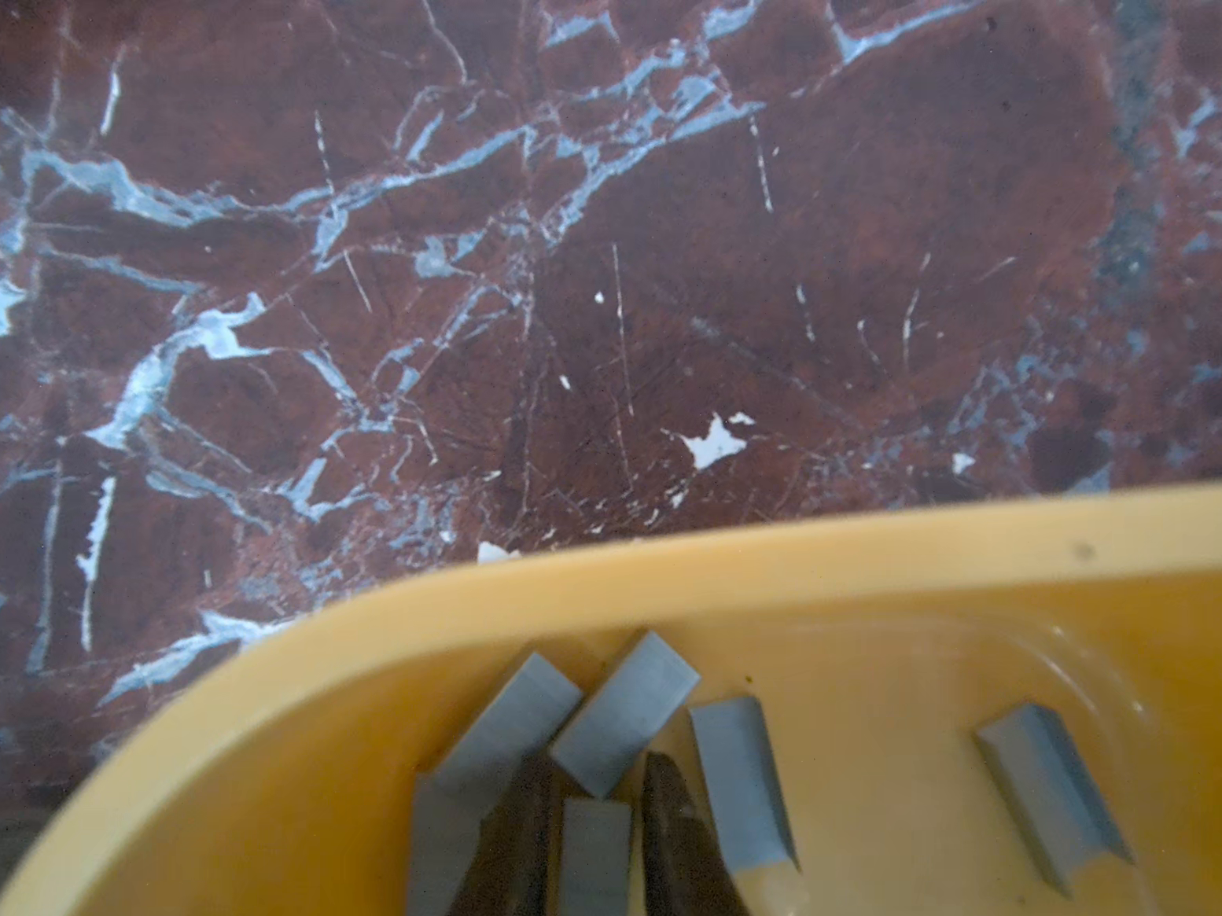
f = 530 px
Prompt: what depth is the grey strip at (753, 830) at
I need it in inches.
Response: 3.8

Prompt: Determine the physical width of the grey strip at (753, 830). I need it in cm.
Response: 1.3

